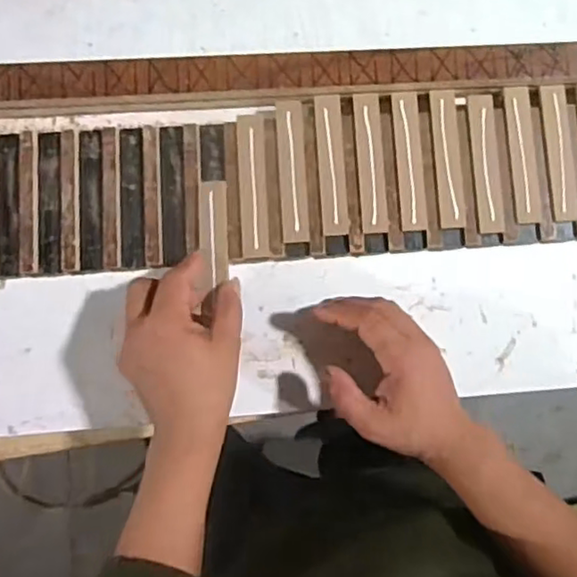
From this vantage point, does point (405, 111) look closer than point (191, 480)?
No

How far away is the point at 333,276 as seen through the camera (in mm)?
503

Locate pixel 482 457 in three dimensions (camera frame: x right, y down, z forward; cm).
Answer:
(13.8, 11.7, 43.5)

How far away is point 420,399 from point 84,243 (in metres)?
0.281

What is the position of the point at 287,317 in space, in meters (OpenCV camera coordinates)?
(0.002, 0.021, 0.502)

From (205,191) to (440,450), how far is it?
0.261 meters

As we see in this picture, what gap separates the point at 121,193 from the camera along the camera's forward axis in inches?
19.47

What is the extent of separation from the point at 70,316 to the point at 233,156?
6.93 inches

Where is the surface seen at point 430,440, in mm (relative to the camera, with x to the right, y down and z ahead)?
(101, 105, 435)

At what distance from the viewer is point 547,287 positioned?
19.19 inches

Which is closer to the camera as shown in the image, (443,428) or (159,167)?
(443,428)

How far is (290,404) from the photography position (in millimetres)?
497

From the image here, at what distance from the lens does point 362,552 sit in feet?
1.386

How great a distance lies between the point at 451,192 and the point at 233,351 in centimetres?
20.7

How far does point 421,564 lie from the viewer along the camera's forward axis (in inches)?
15.40

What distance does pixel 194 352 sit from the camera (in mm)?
423

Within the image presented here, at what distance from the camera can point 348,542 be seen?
1.474ft

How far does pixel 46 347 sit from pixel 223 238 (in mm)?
159

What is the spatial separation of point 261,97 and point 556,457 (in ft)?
3.773

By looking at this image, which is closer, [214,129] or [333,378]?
[333,378]

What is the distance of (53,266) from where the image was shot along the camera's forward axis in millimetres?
499
